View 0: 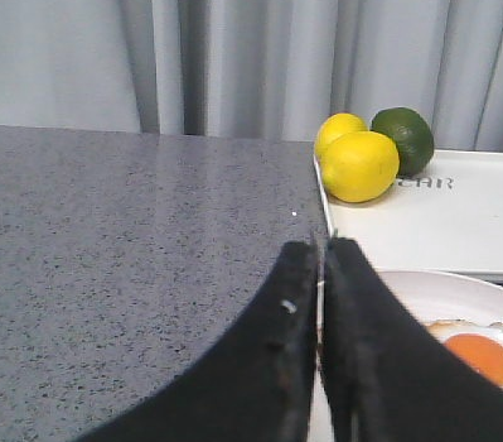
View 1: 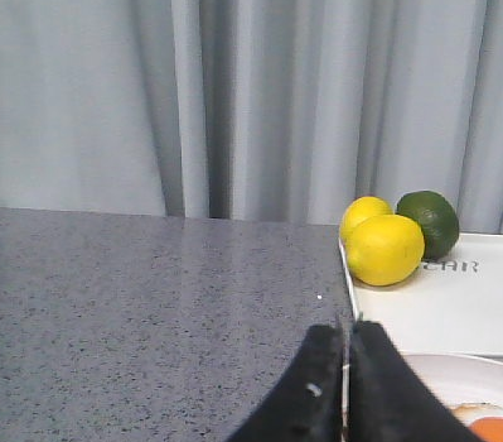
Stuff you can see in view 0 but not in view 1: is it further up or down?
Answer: Down.
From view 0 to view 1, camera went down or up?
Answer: Up.
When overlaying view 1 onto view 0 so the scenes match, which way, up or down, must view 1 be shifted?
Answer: Up.
